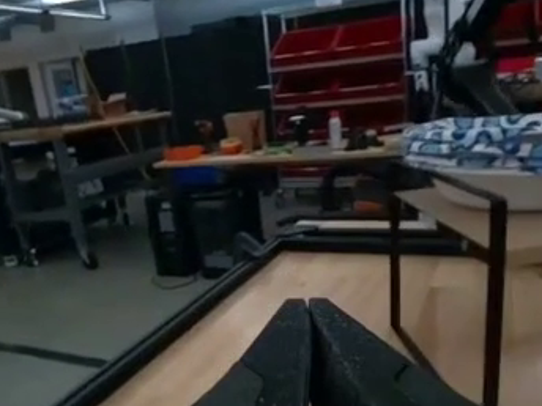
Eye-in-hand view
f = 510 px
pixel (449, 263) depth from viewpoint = 711 mm
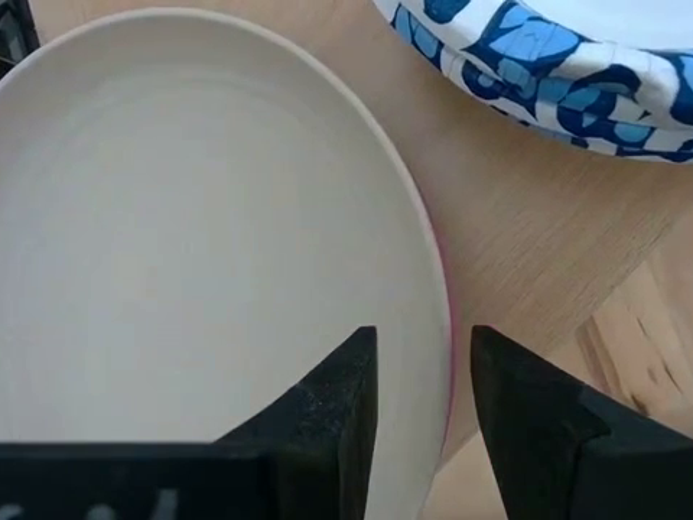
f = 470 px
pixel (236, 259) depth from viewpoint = 174 mm
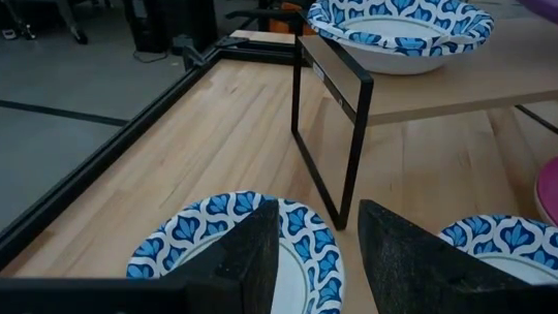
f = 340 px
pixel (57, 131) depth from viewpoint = 2075 mm
